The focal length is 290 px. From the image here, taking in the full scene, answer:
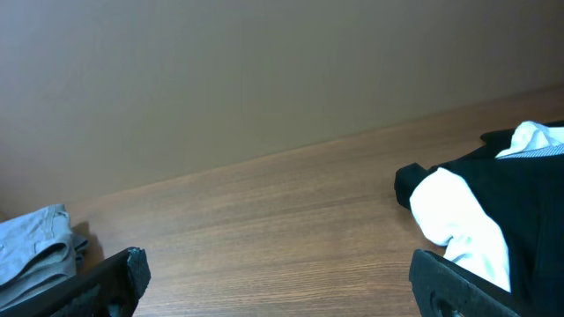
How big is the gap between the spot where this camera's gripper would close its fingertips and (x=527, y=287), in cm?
25.1

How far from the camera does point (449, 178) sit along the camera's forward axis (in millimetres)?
329

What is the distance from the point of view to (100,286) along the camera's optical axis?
72 millimetres

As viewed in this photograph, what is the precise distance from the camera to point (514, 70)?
51.1 cm

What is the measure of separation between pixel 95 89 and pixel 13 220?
0.993ft

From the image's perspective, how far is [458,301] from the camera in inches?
2.82

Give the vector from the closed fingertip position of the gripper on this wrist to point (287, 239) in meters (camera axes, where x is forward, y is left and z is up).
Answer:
(0.293, -0.011, -0.076)

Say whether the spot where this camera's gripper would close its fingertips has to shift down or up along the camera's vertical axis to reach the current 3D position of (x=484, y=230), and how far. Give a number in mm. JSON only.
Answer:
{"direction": "down", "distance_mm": 33}

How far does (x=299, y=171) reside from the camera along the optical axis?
544 mm

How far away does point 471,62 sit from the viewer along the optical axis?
512 millimetres

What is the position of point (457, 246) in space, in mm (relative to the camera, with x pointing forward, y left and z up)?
(266, -167, -83)

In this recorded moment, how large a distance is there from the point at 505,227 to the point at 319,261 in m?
0.192

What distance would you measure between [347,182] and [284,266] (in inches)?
7.11

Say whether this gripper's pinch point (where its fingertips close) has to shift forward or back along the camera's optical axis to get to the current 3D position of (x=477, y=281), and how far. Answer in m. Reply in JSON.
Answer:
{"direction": "back", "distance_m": 0.026}

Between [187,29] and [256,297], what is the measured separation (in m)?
0.477

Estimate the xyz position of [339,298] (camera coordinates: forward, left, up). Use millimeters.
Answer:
(284, -60, -141)

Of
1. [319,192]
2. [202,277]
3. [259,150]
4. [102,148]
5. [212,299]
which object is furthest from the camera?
[102,148]

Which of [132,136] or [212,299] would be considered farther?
[132,136]

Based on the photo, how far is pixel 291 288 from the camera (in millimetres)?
314

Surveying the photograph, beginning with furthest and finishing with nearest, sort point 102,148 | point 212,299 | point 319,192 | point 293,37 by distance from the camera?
point 102,148 → point 293,37 → point 319,192 → point 212,299

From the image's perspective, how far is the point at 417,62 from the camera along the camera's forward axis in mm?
523

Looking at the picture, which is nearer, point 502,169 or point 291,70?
point 502,169

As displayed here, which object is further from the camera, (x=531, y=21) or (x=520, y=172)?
(x=531, y=21)

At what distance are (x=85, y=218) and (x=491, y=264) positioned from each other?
2.525 ft

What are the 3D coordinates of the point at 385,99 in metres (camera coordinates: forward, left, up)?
(0.563, -0.209, 0.115)

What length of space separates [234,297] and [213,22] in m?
0.460

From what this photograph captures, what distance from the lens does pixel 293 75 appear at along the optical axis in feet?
1.835
